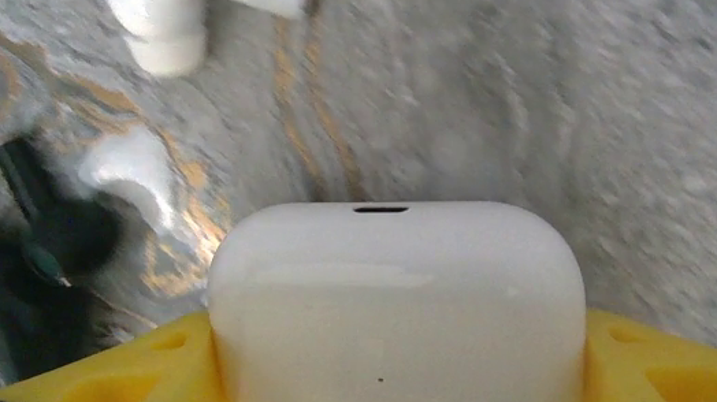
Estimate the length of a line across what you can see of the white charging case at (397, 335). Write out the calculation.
Actual size ≈ 5.4 cm
Edges: (215, 335), (584, 335)
Apparent size = 584 - 215 = 369 px
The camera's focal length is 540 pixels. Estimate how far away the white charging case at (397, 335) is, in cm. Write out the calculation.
Depth = focal length × actual size / apparent size = 540 × 5.4 / 369 = 7.9 cm
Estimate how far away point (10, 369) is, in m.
0.094
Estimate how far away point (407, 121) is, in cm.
9.4
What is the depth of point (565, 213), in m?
0.093
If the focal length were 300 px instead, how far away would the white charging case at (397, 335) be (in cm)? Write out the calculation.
Depth = focal length × actual size / apparent size = 300 × 5.4 / 369 = 4.4 cm
